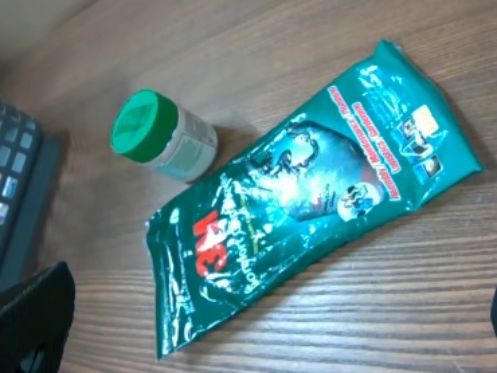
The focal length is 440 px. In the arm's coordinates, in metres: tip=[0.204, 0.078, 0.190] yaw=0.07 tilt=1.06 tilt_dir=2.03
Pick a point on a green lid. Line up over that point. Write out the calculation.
Green lid: at (145, 122)
Going straight down, the gripper lands at: (483, 342)
Offset right in the picture: about -0.228 m
Offset up in the picture: about 0.174 m
Picture right, in the arm's axes = (cos(yaw), sin(yaw)) = (cos(0.07), sin(0.07)) = (0.998, 0.070)
Picture up, in the arm's axes = (-sin(yaw), cos(yaw)) = (-0.070, 0.998)
Move = offset right * picture right + offset up * picture up = -0.228 * (0.998, 0.070) + 0.174 * (-0.070, 0.998) = (-0.240, 0.158) m
Target = tip + move = (0.204, 0.078) + (-0.240, 0.158) = (-0.036, 0.236) m
Distance to move = sqrt((-0.240)^2 + 0.158^2) = 0.287 m
Lined up before the move (within 0.02 m)? 0.287 >= 0.02, so no
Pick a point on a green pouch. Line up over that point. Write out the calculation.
Green pouch: at (366, 152)
Going straight down, the gripper lands at: (483, 342)
Offset right in the picture: about -0.054 m
Offset up in the picture: about 0.127 m
Picture right, in the arm's axes = (cos(yaw), sin(yaw)) = (cos(0.07), sin(0.07)) = (0.998, 0.070)
Picture up, in the arm's axes = (-sin(yaw), cos(yaw)) = (-0.070, 0.998)
Move = offset right * picture right + offset up * picture up = -0.054 * (0.998, 0.070) + 0.127 * (-0.070, 0.998) = (-0.063, 0.123) m
Target = tip + move = (0.204, 0.078) + (-0.063, 0.123) = (0.141, 0.201) m
Distance to move = sqrt((-0.063)^2 + 0.123^2) = 0.138 m
Lined up before the move (within 0.02 m)? 0.138 >= 0.02, so no
